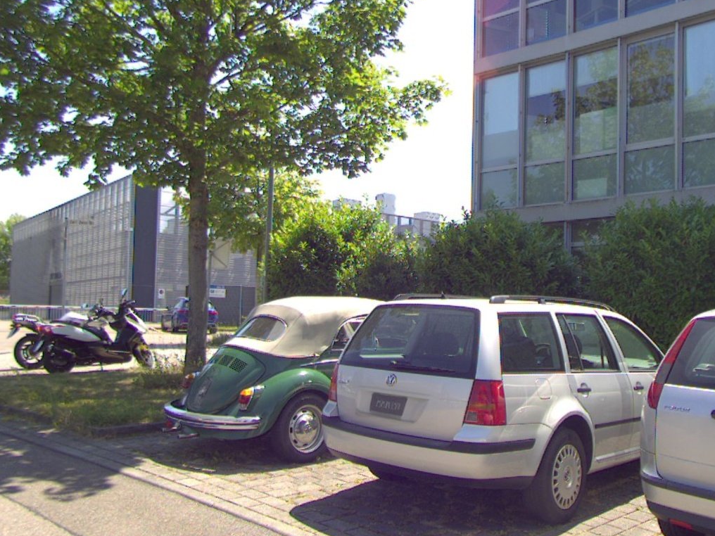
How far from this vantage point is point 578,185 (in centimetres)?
1488

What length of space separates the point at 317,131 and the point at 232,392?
616 cm

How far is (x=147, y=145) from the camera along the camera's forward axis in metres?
11.7

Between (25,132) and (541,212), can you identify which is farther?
(541,212)

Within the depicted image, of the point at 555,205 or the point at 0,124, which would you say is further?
the point at 555,205

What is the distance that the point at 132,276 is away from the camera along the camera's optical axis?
147 feet

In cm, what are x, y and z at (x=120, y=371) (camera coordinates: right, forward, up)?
(-371, 1112, -158)

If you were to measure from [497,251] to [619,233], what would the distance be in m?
1.95

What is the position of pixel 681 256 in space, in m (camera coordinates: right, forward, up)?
(4.75, 9.88, 0.16)

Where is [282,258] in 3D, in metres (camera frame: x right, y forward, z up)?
(-1.61, 15.20, 0.20)

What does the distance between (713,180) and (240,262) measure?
129ft

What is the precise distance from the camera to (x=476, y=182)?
16.7 meters

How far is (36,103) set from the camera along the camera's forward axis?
33.1ft

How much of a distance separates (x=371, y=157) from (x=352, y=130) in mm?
1519

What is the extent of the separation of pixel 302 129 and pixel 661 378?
24.5 feet

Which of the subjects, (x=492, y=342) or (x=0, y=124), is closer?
(x=492, y=342)

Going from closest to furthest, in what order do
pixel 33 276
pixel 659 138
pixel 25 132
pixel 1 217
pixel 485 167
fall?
1. pixel 25 132
2. pixel 659 138
3. pixel 485 167
4. pixel 33 276
5. pixel 1 217

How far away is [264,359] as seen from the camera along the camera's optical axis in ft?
20.7

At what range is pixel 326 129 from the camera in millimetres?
10935

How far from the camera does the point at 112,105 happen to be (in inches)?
358

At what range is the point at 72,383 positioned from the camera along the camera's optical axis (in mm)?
9738

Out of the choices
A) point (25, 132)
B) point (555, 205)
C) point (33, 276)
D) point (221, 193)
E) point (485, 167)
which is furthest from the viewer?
point (33, 276)

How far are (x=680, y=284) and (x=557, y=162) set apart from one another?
5.91 m
